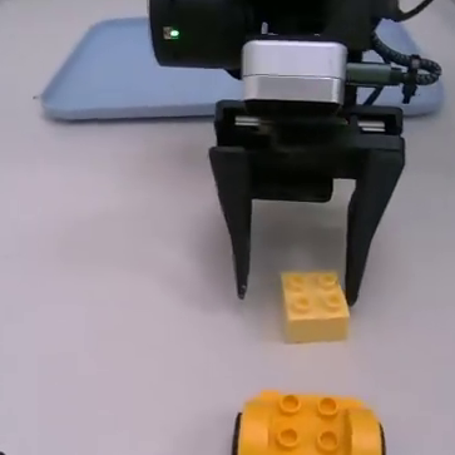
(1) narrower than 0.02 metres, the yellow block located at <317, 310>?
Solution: Nope.
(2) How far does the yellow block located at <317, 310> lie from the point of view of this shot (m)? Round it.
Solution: 0.26 metres.
